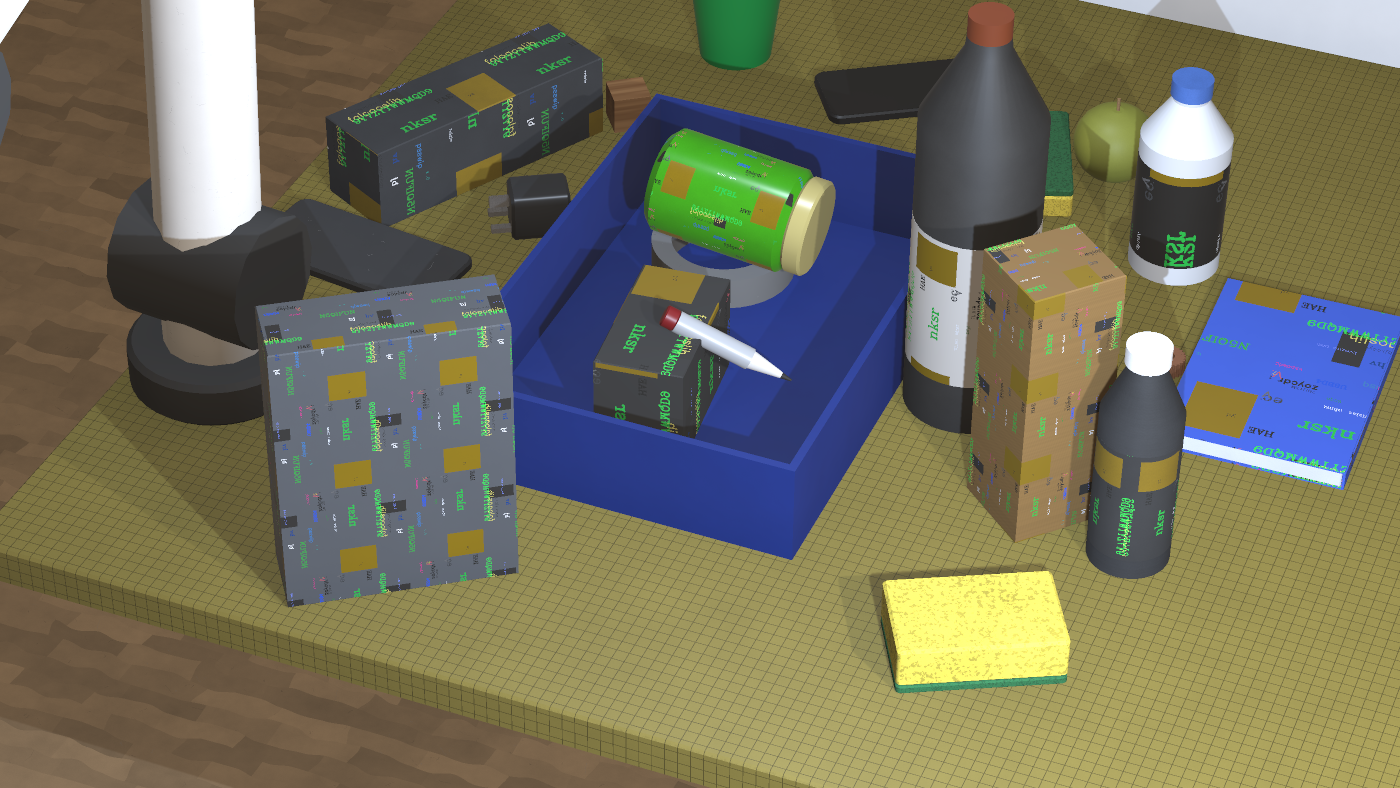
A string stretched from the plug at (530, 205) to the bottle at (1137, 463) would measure 0.6 metres.
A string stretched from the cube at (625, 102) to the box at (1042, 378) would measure 0.6 metres.
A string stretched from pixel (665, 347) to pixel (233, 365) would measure 0.3 metres.
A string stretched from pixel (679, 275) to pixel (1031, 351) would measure 0.3 metres.
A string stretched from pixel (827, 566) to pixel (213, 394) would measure 0.4 metres.
